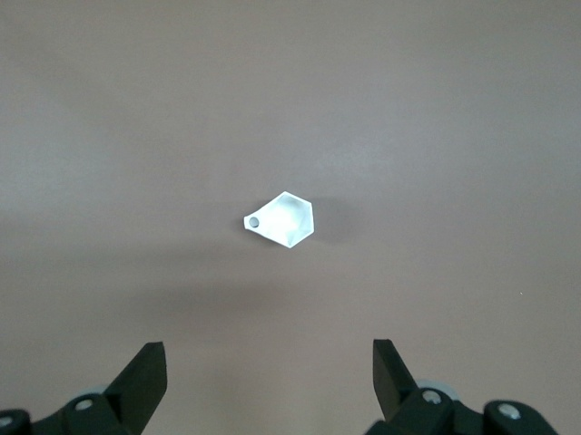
1. I need to know if the point at [404, 125] is closer than 830 mm to the camera.
yes
2. Kindly provide the distance between the point at [506, 64] and the point at [125, 257].
765 mm
3. Depth of the point at [221, 150] from the viewer?
629 mm
4. Please report the distance between the lens and the point at [506, 64].
610 mm
5. Find the distance between the point at [460, 384] and the camera.
661 mm
6. How far does the camera sit from the point at [523, 168]?
625 mm
